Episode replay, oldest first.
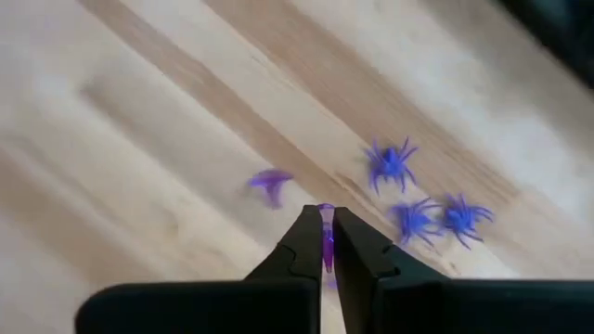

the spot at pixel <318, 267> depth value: 64 mm
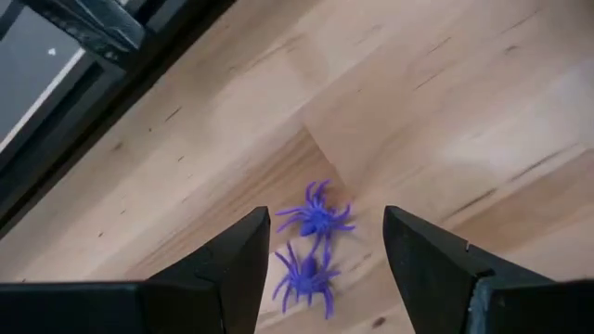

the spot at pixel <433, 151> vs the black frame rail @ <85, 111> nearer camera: the spot at pixel <433, 151>
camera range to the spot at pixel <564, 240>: 101 mm
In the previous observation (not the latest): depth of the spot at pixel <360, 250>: 71 mm
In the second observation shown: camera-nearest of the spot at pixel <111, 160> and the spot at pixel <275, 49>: the spot at pixel <275, 49>
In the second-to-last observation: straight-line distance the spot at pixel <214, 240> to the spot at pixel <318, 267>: 132 mm
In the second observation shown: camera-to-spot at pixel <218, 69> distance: 132 mm
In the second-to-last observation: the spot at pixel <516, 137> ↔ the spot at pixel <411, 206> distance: 68 mm
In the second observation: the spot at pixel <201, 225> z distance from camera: 144 mm
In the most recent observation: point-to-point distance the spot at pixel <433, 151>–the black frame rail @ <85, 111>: 153 mm
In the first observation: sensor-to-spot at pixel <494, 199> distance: 170 mm
